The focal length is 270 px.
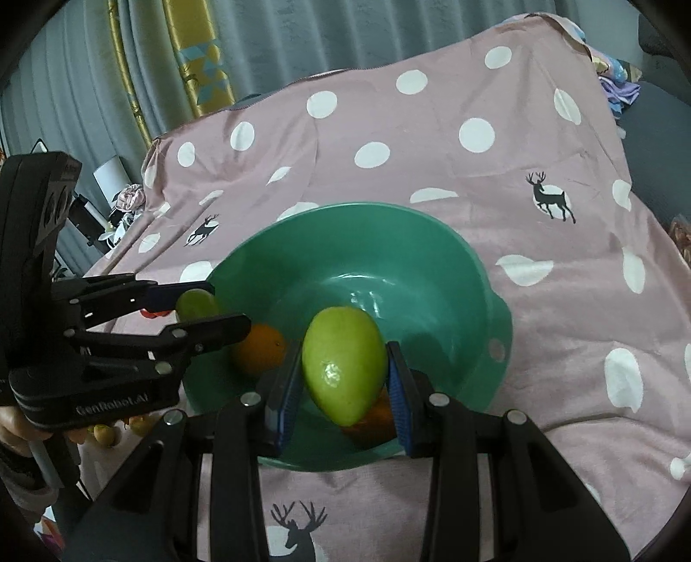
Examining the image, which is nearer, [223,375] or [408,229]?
[223,375]

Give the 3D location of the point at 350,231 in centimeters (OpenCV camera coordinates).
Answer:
(0.3, -4.7, 23.8)

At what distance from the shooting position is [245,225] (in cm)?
40.8

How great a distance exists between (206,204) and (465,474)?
635mm

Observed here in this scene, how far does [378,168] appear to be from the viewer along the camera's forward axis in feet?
1.432

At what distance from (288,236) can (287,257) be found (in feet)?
0.068

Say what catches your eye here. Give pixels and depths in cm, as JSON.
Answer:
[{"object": "lighter green mango", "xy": [343, 368], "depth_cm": 9.5}, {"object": "orange", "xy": [259, 348], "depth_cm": 18.7}]

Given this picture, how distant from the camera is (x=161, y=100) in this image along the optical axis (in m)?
0.687

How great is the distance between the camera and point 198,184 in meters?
0.594

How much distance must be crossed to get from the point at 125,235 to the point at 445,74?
2.757 feet

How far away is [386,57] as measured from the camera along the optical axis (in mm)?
670

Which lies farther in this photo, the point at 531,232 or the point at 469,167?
the point at 469,167

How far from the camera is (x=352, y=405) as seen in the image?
0.092 m

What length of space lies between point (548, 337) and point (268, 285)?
260mm

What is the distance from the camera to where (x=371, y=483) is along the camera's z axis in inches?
5.14

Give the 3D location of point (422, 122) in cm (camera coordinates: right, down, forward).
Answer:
(14.2, -30.5, 42.3)

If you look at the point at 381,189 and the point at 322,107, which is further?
the point at 322,107

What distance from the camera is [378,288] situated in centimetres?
24.3
